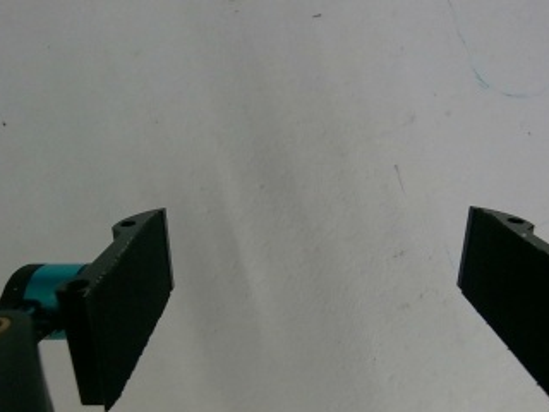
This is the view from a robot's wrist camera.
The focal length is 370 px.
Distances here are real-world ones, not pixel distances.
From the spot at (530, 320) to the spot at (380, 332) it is 12.4 centimetres.
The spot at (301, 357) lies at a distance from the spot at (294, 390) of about 1.6 centimetres.
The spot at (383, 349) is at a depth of 19.5 centimetres.
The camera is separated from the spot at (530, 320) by 7.7 centimetres.
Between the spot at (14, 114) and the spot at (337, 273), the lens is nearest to the spot at (14, 114).
